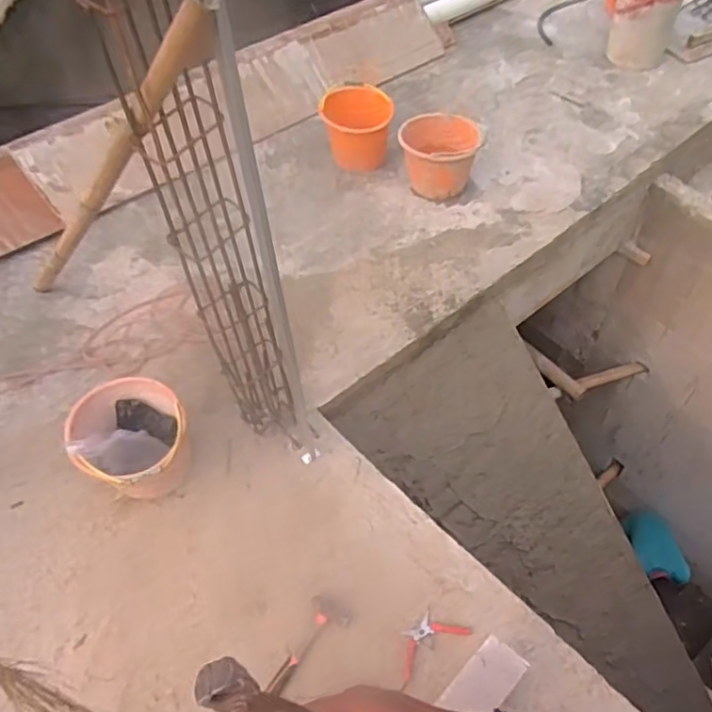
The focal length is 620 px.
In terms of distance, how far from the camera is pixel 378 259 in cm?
236.5

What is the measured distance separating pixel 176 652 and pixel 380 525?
58.9 centimetres

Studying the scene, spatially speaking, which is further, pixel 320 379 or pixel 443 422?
pixel 443 422

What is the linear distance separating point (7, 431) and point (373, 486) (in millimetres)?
1146

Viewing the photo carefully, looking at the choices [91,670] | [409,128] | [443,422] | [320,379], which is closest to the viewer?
[91,670]

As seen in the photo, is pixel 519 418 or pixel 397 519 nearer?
pixel 397 519

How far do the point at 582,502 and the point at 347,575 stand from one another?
4.356 feet

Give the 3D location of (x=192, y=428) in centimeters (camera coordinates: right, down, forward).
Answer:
(-48.0, 21.9, 189.2)

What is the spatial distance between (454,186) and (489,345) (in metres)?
0.70

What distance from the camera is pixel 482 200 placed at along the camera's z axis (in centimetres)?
260.4

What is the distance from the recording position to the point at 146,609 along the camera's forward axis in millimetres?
1585

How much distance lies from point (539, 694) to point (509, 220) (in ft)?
5.87

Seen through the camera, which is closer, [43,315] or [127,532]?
[127,532]

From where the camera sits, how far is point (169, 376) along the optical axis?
6.973ft

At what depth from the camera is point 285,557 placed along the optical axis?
1.63 meters

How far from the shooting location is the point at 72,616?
62.44 inches

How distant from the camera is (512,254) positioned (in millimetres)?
2334

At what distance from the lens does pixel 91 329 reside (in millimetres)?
2248

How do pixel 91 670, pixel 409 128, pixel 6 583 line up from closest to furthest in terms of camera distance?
pixel 91 670, pixel 6 583, pixel 409 128

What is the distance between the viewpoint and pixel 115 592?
5.306ft

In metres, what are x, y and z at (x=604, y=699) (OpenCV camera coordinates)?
(0.588, 0.816, 1.357)

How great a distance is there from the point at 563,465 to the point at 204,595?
58.38 inches

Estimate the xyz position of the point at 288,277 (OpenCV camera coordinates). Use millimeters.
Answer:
(-233, -275, 2292)
